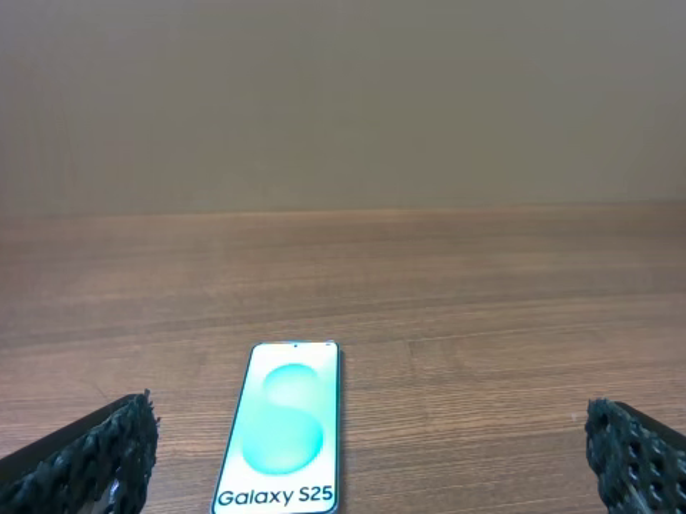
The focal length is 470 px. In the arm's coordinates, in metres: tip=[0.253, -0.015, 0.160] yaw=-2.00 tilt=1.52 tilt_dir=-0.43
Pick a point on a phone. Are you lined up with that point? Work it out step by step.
Phone: at (280, 464)
Spot straight below the gripper: below the picture
Offset right in the picture ≈ -0.056 m
Offset up in the picture ≈ 0.116 m
Picture right, in the arm's axes = (cos(yaw), sin(yaw)) = (cos(-2.00), sin(-2.00)) = (-0.416, -0.909)
Picture up, in the arm's axes = (-sin(yaw), cos(yaw)) = (0.909, -0.416)
Move = offset right × picture right + offset up × picture up = -0.056 × (-0.416, -0.909) + 0.116 × (0.909, -0.416) = (0.129, 0.003) m
New position = tip + move = (0.253, -0.015) + (0.129, 0.003) = (0.382, -0.012) m
Length of the move = √(0.129² + 0.003²) = 0.129 m
Lined up (within 0.02 m)? 0.129 ≥ 0.02, so no
